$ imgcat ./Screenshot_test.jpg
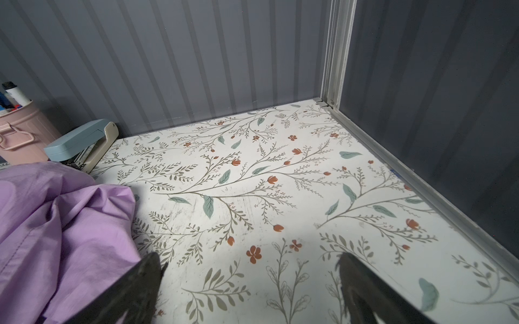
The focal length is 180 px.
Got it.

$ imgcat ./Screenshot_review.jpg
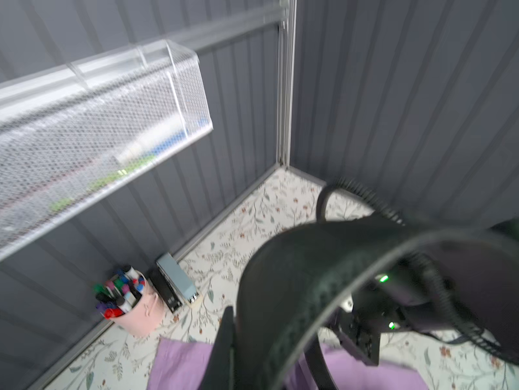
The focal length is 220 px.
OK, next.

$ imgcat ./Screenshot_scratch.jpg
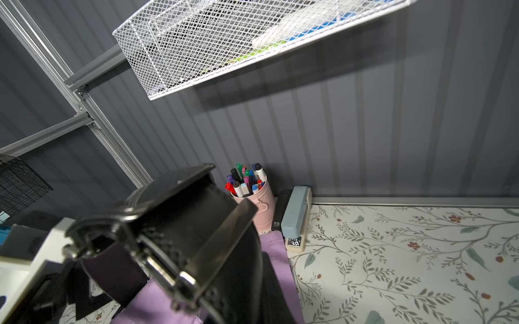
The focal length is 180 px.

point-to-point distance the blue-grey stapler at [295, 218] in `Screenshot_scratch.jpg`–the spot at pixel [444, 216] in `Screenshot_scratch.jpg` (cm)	27.2
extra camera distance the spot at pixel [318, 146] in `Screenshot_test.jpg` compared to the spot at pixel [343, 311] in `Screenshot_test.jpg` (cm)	16.4
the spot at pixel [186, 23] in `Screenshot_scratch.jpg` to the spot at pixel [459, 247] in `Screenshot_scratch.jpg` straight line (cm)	53.7
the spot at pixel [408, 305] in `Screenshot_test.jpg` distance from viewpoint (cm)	6.5
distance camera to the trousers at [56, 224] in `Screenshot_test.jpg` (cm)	21.6
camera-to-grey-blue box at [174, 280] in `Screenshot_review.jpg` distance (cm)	49.6
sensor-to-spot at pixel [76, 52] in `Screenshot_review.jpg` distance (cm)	29.4
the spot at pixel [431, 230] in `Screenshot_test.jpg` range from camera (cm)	19.1
